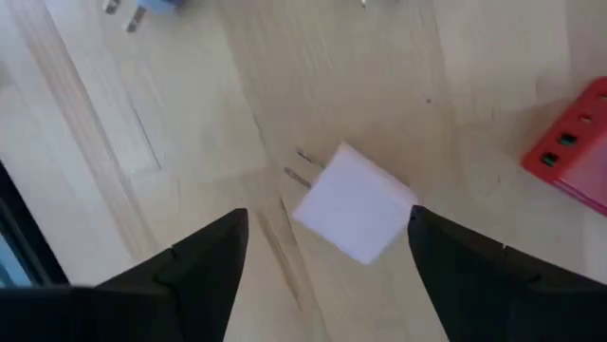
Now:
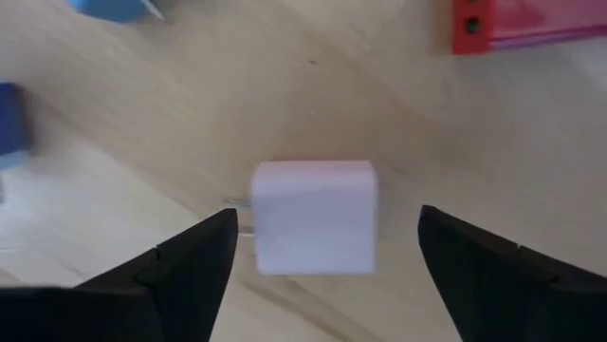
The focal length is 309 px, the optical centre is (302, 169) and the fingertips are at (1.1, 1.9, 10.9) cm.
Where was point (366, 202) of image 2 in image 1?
[396, 217]
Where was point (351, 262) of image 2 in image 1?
[361, 249]
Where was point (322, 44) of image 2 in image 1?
[445, 96]
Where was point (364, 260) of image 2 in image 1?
[370, 254]
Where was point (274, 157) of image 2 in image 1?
[355, 144]
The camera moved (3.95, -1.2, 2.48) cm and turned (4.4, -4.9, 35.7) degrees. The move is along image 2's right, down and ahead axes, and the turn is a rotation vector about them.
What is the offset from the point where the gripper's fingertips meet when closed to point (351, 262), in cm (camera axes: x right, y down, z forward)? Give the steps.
Same point in image 1: (361, 249)
Lens distortion: small
Without the rotation = (361, 249) rotated by (-4.4, 4.9, -35.7) degrees = (433, 215)
Parallax in x = 433 − 351 = 82 px
Pixels from centre = 433 − 302 = 131 px
Depth = (focal length × move right − pixels from centre × move ahead) / parallax = (309 × 3.95 − 131 × 2.48) / 82 = (1220.55 − 324.88) / 82 = 895.67 / 82 = 10.9 cm
Right of the camera = (x − centre x) × depth / focal length = (351 − 302) × 10.9 / 309 = 1.7 cm
Down from the camera = (y − centre y) × depth / focal length = (262 − 169) × 10.9 / 309 = 3.3 cm
From the fingertips = (right, down, depth) − fingertips = (1.7, 3.3, 10.9) − (1.1, 1.9, 10.9) = (0.6, 1.4, 0.0) cm
Is that point where the fingertips would close? maybe
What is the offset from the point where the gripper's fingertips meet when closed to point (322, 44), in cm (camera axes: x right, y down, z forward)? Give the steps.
Same point in image 1: (445, 96)
Lens distortion: small
Without the rotation = (445, 96) rotated by (-4.4, 4.9, -35.7) degrees = (408, 39)
Parallax in x = 408 − 322 = 86 px
Pixels from centre = 408 − 302 = 106 px
Depth = (focal length × move right − pixels from centre × move ahead) / parallax = (309 × 3.95 − 106 × 2.48) / 86 = (1220.55 − 262.88) / 86 = 957.67 / 86 = 11.1 cm
Right of the camera = (x − centre x) × depth / focal length = (322 − 302) × 11.1 / 309 = 0.7 cm
Down from the camera = (y − centre y) × depth / focal length = (44 − 169) × 11.1 / 309 = -4.5 cm
From the fingertips = (right, down, depth) − fingertips = (0.7, -4.5, 11.1) − (1.1, 1.9, 10.9) = (-0.4, -6.4, 0.2) cm
Is that point where the fingertips would close? no
